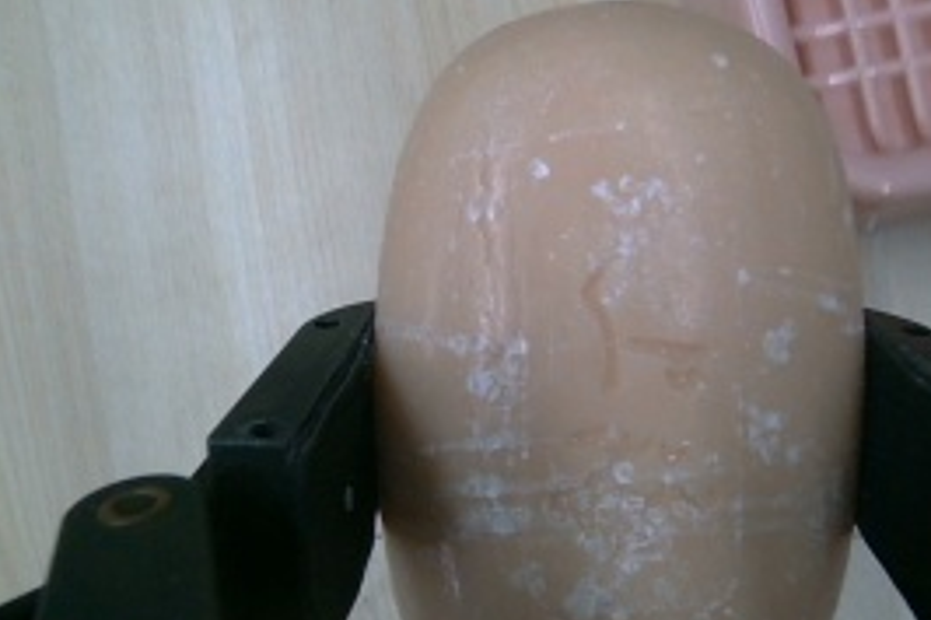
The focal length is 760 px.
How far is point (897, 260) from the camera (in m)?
0.156
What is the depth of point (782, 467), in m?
0.075
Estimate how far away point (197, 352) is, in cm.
16.1
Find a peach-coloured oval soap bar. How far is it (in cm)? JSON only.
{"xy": [621, 310], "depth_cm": 7.2}
